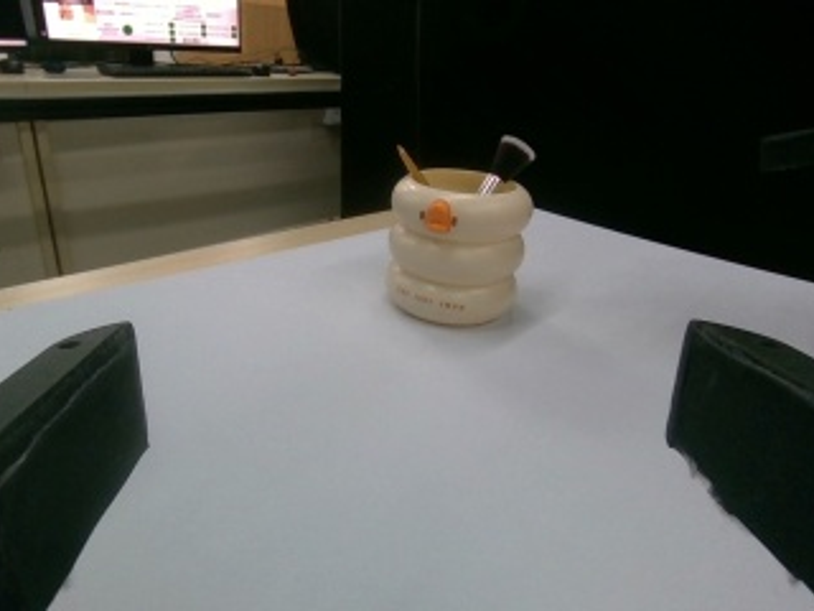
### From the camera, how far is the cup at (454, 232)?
37.2 cm

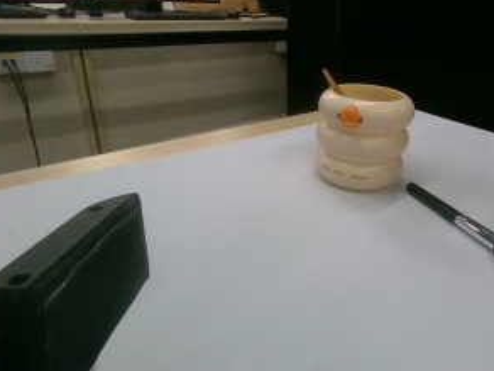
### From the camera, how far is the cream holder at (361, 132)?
36.7 cm

